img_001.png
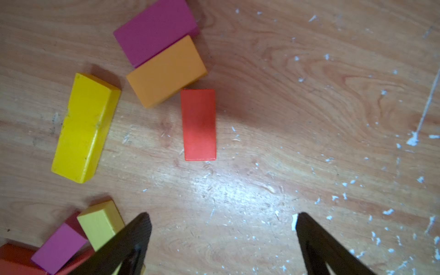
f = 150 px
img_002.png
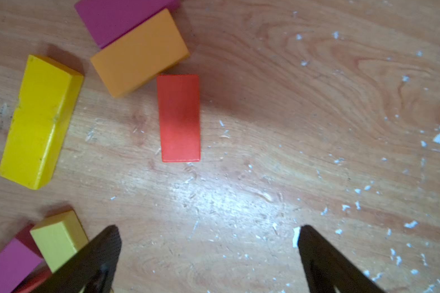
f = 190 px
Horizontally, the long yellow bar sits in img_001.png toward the left.
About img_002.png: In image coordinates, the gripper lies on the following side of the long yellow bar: right.
